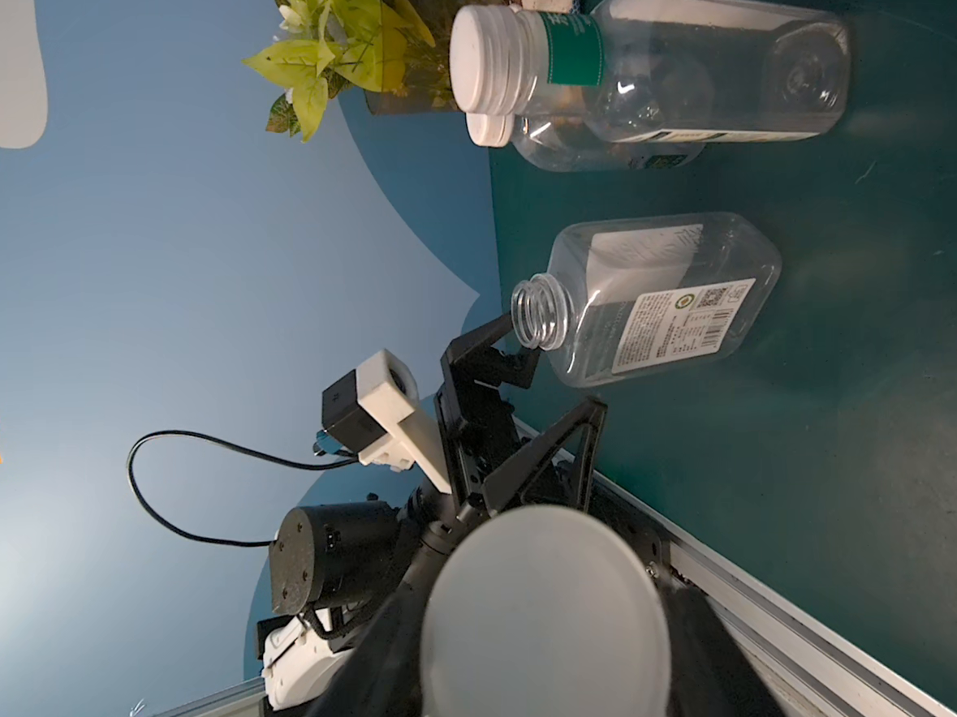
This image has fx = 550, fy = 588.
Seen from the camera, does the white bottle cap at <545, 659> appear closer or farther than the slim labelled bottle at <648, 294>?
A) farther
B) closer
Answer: B)
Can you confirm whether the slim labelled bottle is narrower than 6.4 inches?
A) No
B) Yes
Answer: B)
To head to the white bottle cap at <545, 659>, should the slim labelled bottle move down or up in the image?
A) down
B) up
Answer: A)
